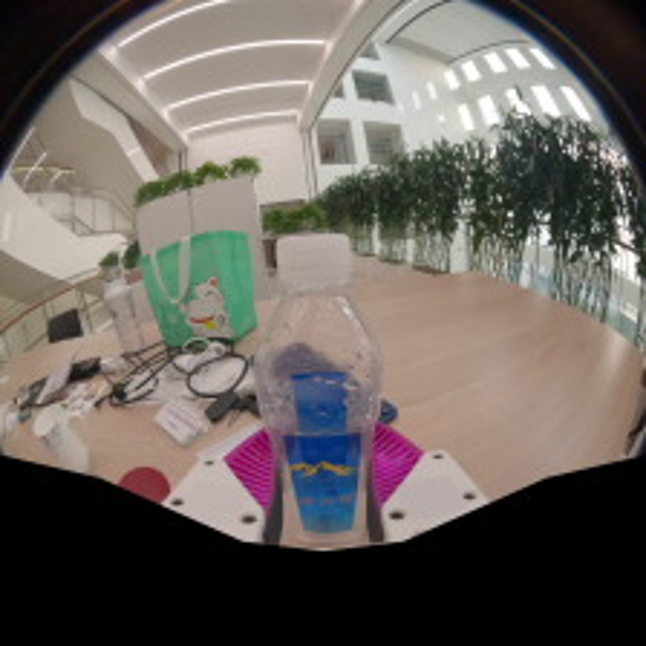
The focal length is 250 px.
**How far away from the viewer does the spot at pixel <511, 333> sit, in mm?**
460 mm

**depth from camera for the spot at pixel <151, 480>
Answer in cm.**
19.6 cm

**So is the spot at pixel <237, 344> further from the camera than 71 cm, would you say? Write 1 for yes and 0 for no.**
0

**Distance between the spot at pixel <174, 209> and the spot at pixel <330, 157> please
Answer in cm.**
576.9 cm

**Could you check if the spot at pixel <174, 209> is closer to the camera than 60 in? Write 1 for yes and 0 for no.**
0

